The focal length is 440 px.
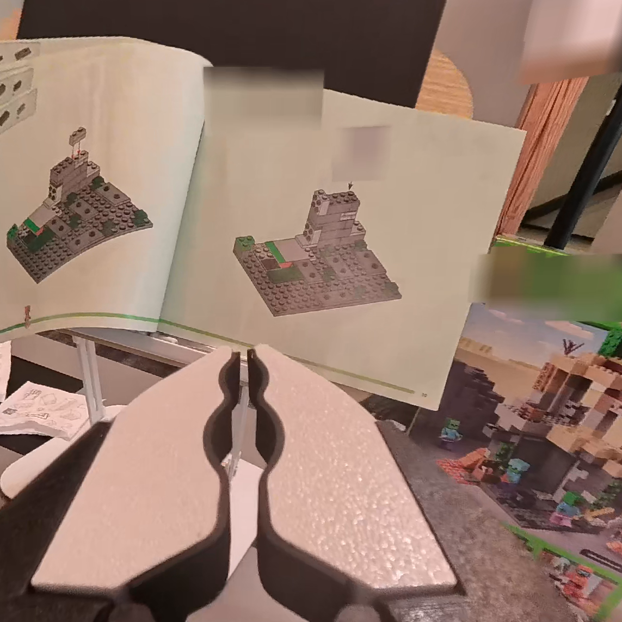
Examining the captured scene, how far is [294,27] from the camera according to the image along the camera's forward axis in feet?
1.03

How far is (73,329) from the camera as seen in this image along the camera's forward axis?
292mm

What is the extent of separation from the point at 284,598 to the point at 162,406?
48 millimetres

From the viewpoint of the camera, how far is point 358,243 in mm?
298

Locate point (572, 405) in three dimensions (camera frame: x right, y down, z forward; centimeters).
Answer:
(18.6, 7.2, 34.3)

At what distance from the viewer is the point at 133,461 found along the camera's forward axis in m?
0.08

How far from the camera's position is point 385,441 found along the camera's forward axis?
9.1 centimetres

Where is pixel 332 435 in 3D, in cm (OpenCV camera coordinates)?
(0.4, 2.6, 9.1)

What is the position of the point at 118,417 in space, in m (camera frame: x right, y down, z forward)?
(-0.042, 0.023, 0.088)

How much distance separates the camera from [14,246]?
0.27 metres

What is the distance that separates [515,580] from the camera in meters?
0.07

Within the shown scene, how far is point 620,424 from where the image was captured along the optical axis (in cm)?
33.4

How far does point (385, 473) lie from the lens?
0.269 ft

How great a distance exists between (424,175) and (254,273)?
0.12m
